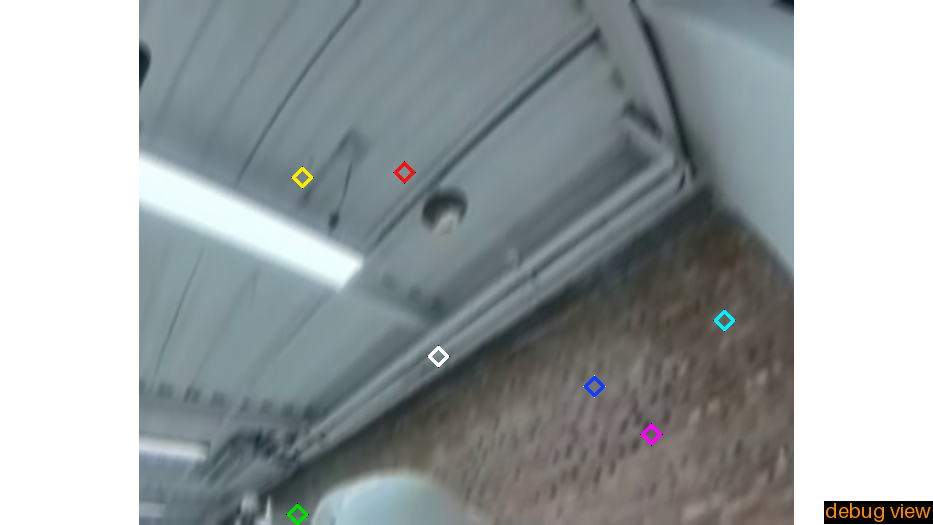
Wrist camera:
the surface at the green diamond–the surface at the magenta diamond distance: 2.69 meters
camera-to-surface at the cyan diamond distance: 1.49 meters
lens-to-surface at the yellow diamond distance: 1.44 meters
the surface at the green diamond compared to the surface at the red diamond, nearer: the surface at the red diamond
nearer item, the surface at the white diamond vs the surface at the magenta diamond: the surface at the magenta diamond
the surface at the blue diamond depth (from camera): 1.71 meters
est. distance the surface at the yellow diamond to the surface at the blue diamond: 1.76 meters
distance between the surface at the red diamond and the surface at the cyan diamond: 1.66 meters
